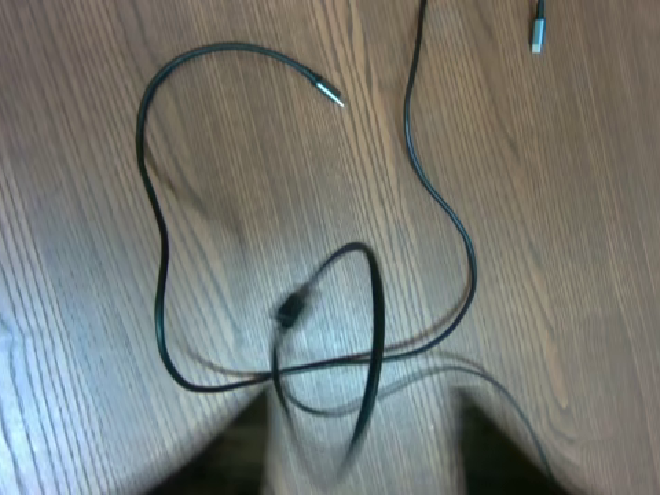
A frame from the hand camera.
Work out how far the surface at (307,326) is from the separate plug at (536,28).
~0.345 meters

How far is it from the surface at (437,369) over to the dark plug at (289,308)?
~0.148 meters

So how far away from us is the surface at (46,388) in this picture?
~0.352 meters

